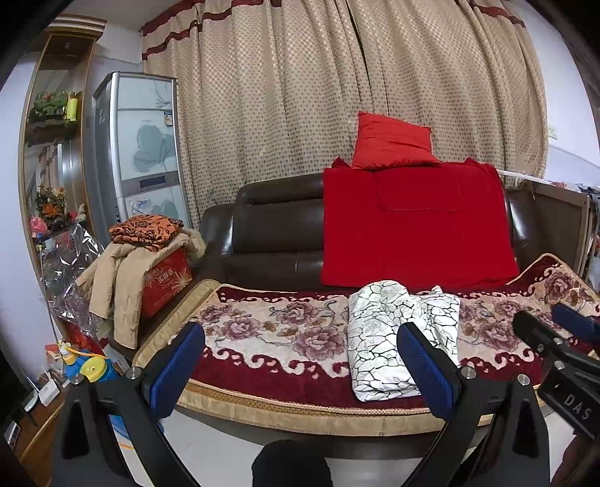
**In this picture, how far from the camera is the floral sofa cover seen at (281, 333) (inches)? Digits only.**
23.8

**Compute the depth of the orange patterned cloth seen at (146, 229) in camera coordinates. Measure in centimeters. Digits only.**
67.9

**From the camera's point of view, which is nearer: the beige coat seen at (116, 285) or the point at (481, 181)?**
beige coat seen at (116, 285)

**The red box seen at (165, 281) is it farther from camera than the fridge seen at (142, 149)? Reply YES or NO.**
NO

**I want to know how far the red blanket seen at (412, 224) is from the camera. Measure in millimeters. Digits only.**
855

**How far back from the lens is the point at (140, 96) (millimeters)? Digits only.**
810

